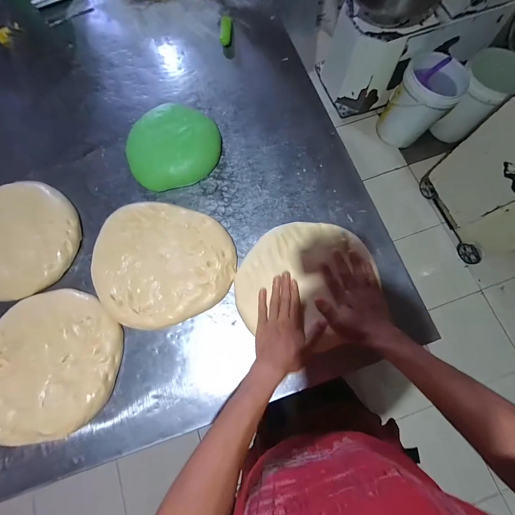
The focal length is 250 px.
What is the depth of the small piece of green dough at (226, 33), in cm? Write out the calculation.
Opposite edges: (227, 15), (224, 47)
Actual size ~ 8.7 cm
Size in the image = sqrt((227 - 224)**2 + (47 - 15)**2) = 32 px
Depth = focal length * actual size / size in the image = 250 * 8.7 / 32 = 68.0 cm
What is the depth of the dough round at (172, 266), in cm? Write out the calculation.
Opposite edges: (90, 266), (237, 266)
Actual size ~ 31.0 cm
Size in the image = 237 - 90 = 147 px
Depth = focal length * actual size / size in the image = 250 * 31.0 / 147 = 52.7 cm
